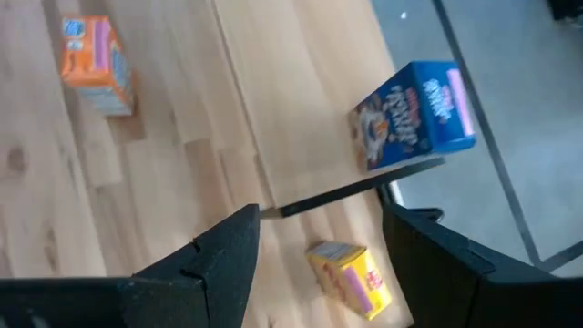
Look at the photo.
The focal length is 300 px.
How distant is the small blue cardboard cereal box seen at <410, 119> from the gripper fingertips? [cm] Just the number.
16.3
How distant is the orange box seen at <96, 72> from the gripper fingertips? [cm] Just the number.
30.9
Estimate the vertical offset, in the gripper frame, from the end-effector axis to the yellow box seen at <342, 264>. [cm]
16.9 down
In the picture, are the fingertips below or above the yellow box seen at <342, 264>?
above
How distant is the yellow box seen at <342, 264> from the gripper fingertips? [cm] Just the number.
25.0
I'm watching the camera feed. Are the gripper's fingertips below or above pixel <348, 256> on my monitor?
above
